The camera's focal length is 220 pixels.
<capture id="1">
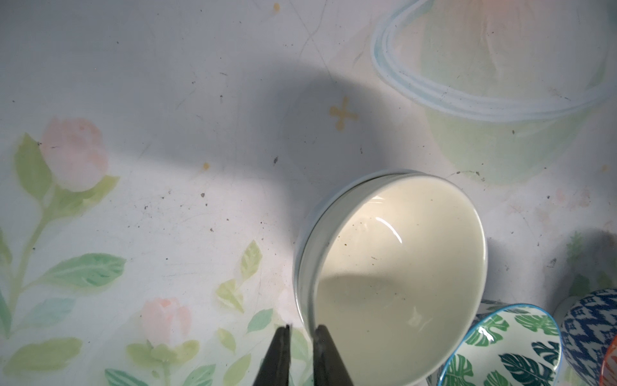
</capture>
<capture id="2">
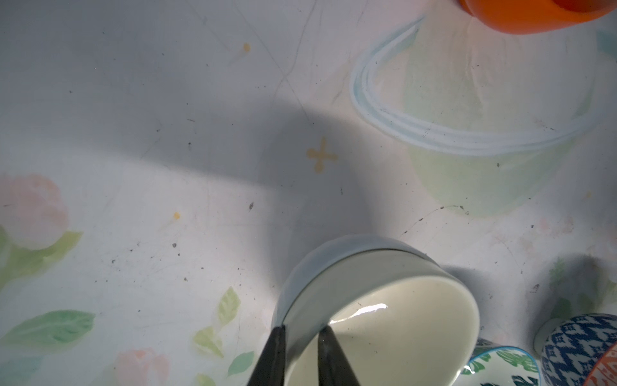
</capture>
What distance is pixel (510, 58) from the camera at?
18 centimeters
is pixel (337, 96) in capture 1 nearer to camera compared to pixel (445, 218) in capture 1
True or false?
false
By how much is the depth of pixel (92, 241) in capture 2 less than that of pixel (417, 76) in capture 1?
3 centimeters
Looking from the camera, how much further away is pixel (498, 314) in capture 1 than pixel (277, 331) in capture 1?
11 centimeters
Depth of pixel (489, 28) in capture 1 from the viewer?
18 centimeters
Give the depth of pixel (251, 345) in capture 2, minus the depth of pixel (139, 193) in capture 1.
3 centimeters
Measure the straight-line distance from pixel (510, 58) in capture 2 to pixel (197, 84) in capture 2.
24 centimeters
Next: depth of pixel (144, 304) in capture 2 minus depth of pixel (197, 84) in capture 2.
2 centimeters
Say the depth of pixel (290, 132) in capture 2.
16 centimeters
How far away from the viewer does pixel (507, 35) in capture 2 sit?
17 centimeters
